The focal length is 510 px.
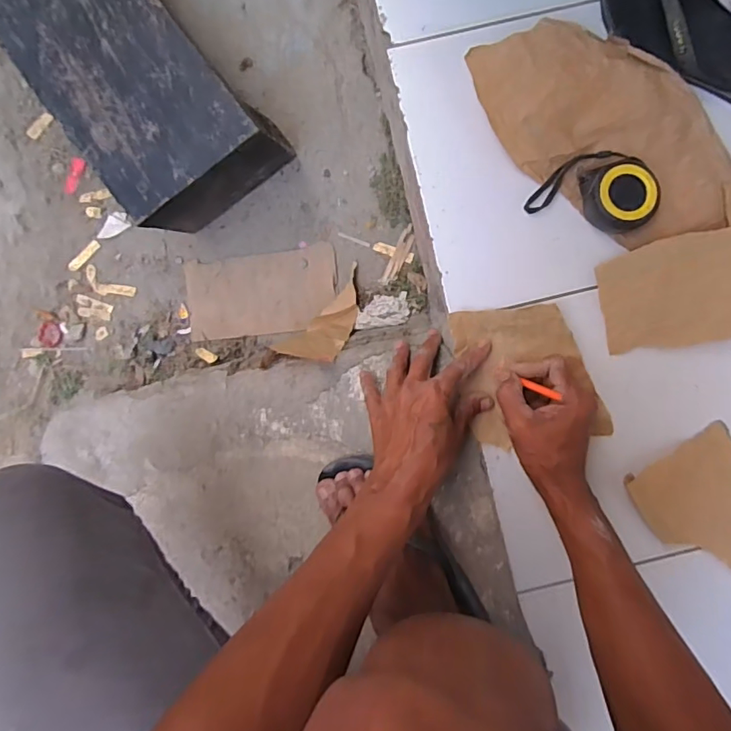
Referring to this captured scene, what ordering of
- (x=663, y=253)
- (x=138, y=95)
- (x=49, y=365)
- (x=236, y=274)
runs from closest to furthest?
(x=663, y=253), (x=138, y=95), (x=236, y=274), (x=49, y=365)

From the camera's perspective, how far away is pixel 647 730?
379 millimetres

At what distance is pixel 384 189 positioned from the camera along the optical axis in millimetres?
698

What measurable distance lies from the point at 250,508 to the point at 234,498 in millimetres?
26

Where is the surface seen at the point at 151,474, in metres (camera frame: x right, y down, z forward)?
(-0.285, 0.141, 0.751)

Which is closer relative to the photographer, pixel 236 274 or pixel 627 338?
pixel 627 338

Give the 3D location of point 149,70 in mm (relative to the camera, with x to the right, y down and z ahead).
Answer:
(-253, -351, 590)

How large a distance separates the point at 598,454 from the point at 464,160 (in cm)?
35.1

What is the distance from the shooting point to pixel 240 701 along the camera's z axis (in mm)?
332

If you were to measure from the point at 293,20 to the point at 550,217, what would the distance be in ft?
1.606

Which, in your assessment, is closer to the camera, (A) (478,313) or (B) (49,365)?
(A) (478,313)

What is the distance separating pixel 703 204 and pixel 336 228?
469mm

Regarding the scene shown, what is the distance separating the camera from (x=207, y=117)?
23.06 inches

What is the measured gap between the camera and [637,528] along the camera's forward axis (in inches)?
21.03

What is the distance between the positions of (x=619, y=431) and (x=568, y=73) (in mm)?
377

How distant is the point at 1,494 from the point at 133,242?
432 millimetres

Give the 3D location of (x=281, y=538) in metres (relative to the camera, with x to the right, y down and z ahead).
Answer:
(-0.099, 0.210, 0.681)

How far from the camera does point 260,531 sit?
0.690 metres

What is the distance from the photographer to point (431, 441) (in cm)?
47.1

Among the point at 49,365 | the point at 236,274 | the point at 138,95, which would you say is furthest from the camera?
the point at 49,365

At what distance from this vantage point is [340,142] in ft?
2.320

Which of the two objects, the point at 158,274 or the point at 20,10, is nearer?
the point at 20,10

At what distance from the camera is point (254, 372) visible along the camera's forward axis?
0.679m
